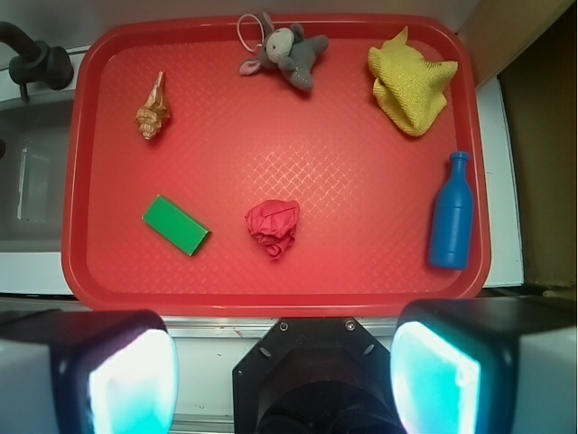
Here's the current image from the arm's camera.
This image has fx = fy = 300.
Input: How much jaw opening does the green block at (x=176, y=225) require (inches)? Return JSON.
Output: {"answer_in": 1.2}
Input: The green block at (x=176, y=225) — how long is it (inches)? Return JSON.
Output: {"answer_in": 2.5}
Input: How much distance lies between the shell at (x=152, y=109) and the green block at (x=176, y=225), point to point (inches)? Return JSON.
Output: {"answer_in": 4.5}
